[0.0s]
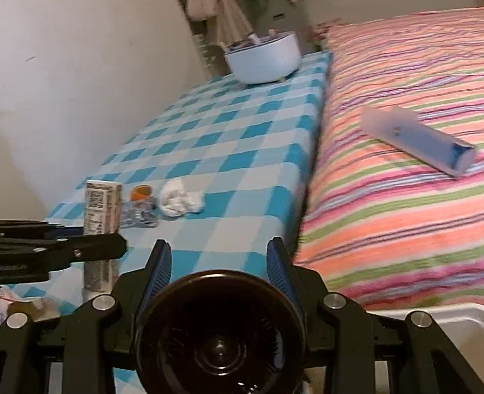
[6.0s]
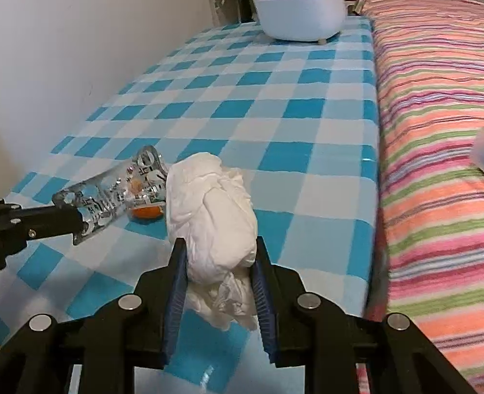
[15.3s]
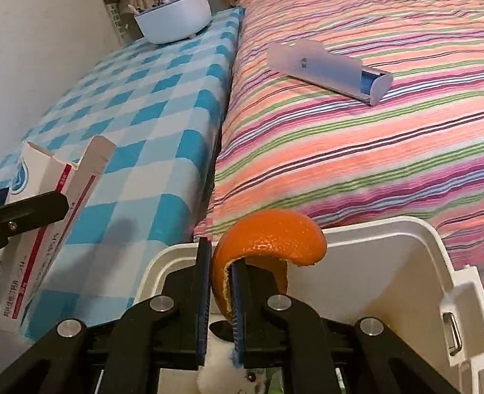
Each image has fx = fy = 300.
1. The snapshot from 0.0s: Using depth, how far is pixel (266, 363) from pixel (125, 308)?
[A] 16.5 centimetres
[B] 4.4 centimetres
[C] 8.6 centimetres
[B]
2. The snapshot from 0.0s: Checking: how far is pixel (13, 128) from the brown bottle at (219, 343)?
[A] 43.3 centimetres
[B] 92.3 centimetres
[B]
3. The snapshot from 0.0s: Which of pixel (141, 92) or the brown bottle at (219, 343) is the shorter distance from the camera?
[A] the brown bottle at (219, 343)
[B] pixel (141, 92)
[A]
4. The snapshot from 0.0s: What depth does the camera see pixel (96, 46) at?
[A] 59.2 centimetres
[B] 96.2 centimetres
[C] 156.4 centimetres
[B]
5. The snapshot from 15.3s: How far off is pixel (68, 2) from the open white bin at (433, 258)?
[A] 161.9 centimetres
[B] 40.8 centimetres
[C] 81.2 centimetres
[A]
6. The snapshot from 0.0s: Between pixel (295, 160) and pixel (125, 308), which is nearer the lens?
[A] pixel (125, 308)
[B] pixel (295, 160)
[A]
